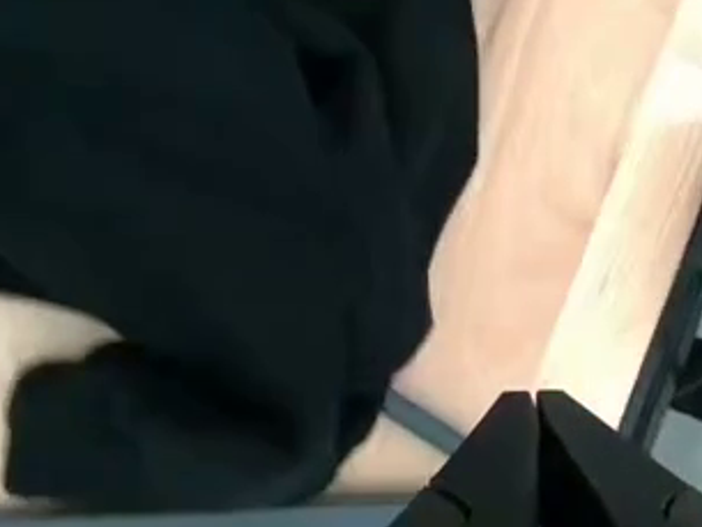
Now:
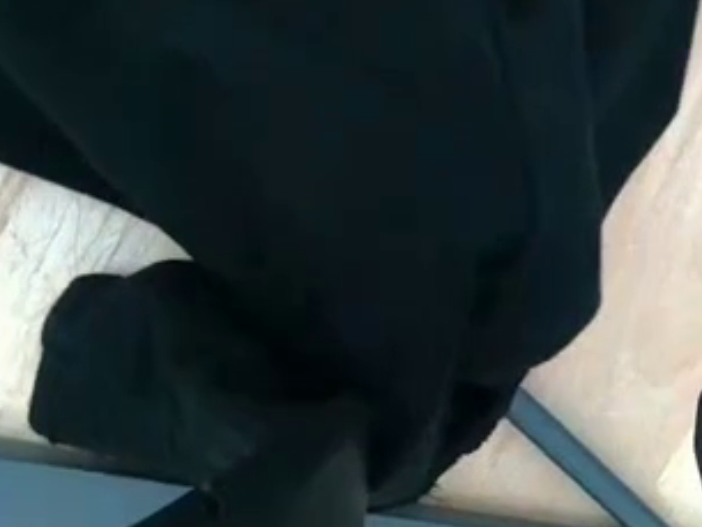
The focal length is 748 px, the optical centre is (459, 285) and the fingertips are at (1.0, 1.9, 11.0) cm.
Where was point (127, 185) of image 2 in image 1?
[65, 295]
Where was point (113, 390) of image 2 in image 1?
[80, 450]
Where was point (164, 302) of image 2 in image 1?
[115, 378]
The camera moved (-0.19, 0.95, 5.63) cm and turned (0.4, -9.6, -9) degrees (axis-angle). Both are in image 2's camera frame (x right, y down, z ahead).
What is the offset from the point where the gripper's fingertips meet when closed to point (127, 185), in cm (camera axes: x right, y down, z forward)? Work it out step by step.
Same point in image 1: (65, 295)
Lens distortion: small
Corrected for the turn = (65, 295) rotated by (-0.4, 9.6, 9) degrees = (216, 251)
Disparity in x = 216 - 127 = 89 px
Pixels from centre = 216 - 459 = -243 px
Depth = (focal length · move right - pixels from centre · move ahead) / disparity = (748 · (-0.19) - (-243) · 5.63) / 89 = (-142.12 - (-1368.09)) / 89 = 1225.97 / 89 = 13.8 cm
Right of the camera = (x - centre x) · depth / focal length = (127 - 459) · 13.8 / 748 = -6.1 cm
Down from the camera = (y - centre y) · depth / focal length = (185 - 285) · 13.8 / 748 = -1.8 cm
Offset = (right, down, depth) - fingertips = (-6.1, -1.8, 13.8) - (1.0, 1.9, 11.0) = (-7.1, -3.7, 2.8) cm
Between the fingers? no
